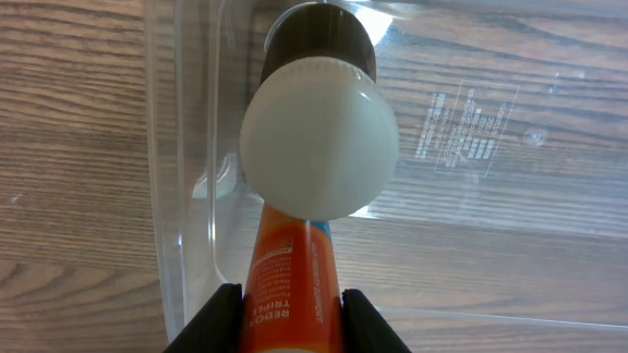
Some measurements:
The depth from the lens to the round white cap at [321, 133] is 6.1 cm.
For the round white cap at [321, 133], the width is 2.9 cm.
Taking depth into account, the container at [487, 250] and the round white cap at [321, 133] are 19.9 cm apart.
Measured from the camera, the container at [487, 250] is 21.5 cm away.
